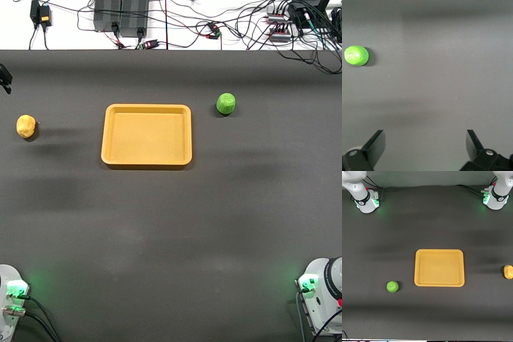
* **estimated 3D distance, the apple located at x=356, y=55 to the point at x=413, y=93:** 26 cm
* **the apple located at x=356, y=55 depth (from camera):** 50 cm
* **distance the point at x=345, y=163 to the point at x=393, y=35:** 52 cm
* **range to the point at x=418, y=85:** 57 cm
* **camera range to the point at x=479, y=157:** 10 cm
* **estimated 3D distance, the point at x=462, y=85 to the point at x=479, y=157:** 48 cm
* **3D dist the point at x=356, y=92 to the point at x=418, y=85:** 26 cm
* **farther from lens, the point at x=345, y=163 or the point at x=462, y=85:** the point at x=462, y=85
